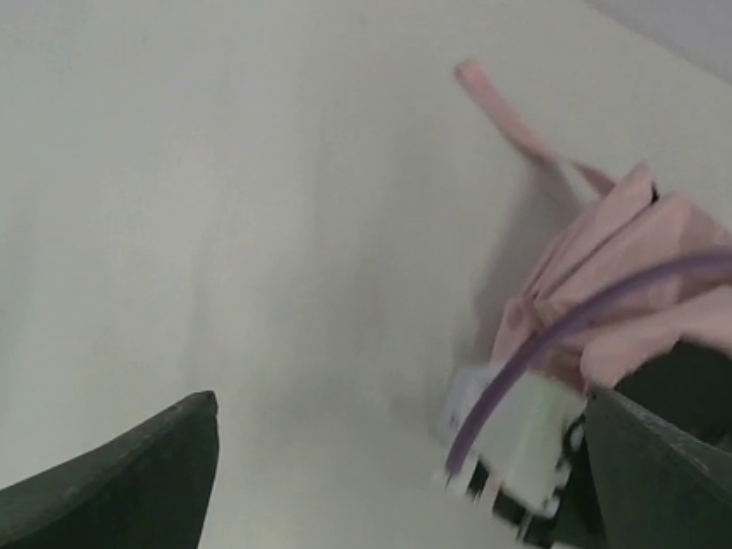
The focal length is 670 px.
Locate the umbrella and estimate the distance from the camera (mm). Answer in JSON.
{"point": [639, 243], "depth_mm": 457}
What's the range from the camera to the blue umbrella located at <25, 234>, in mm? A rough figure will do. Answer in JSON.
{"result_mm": null}
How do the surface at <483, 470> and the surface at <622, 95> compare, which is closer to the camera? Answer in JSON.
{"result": "surface at <483, 470>"}
